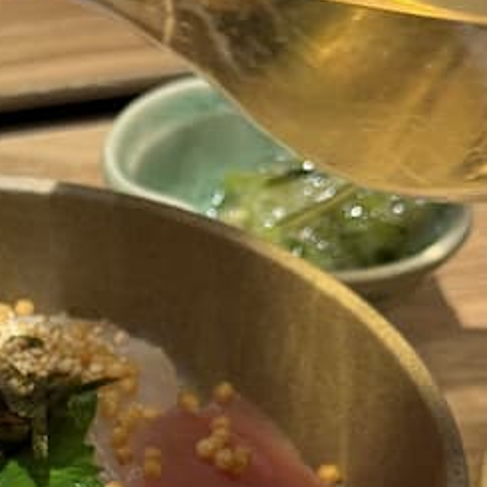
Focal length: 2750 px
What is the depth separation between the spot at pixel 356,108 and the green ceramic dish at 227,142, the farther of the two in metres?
0.182 meters.
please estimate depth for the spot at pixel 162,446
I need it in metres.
0.539 meters.
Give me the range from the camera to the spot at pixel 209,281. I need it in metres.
0.550 meters.
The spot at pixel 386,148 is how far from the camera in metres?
0.482 meters.
